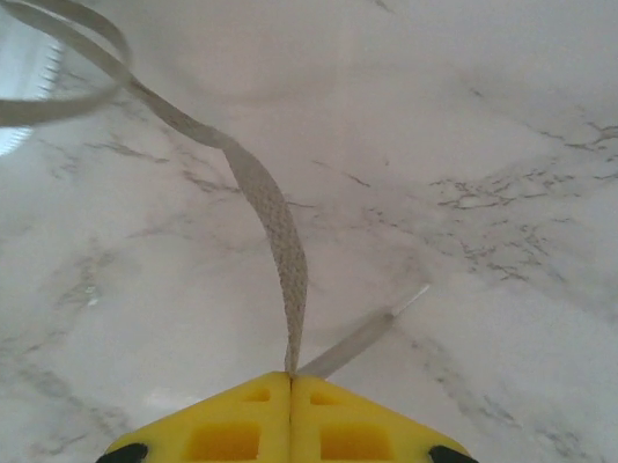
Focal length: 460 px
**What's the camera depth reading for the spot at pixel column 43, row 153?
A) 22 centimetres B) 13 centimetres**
A

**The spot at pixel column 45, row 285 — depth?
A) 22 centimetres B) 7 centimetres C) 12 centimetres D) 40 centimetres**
A

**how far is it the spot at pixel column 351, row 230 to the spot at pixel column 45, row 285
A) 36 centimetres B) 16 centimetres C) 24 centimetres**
B

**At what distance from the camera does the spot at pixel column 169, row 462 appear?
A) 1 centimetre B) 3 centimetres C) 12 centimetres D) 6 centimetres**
D

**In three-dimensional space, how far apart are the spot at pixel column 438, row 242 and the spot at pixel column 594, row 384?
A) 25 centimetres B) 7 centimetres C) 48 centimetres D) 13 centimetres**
B

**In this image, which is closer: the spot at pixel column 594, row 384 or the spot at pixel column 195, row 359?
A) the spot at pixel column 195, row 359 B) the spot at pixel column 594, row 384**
B

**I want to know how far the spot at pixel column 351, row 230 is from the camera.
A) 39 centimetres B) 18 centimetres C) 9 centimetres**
B

